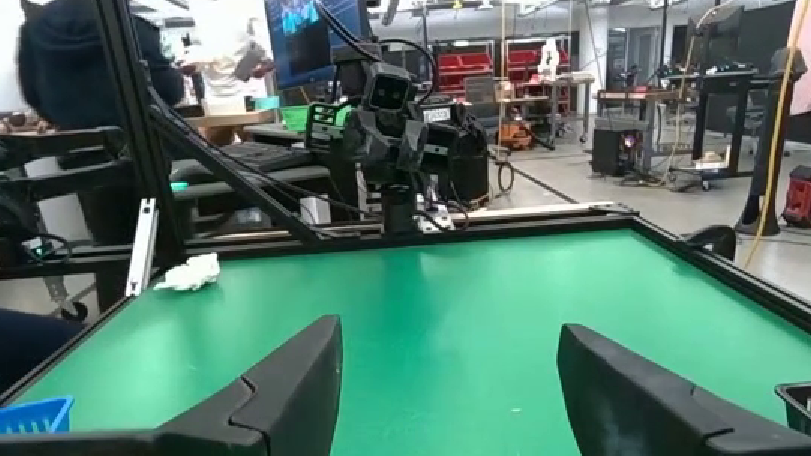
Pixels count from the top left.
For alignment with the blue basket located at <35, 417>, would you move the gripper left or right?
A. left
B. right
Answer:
A. left
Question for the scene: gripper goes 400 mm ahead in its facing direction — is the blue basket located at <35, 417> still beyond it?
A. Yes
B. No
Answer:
B. No
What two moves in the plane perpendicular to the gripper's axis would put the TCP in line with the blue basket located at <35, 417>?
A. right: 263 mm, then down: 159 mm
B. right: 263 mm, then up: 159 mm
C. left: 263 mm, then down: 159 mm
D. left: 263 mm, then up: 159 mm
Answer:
C. left: 263 mm, then down: 159 mm
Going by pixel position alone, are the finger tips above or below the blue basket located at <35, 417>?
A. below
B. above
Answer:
B. above
